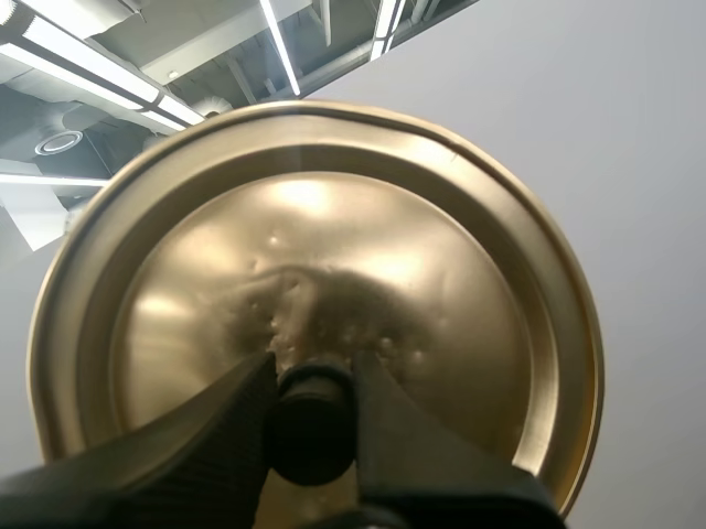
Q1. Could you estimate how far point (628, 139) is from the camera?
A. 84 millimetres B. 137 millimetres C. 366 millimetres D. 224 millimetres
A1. C.

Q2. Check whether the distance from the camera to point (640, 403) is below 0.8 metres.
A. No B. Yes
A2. B.

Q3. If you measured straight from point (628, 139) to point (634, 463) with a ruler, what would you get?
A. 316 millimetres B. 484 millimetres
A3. A.

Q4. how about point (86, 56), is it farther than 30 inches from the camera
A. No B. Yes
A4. B.

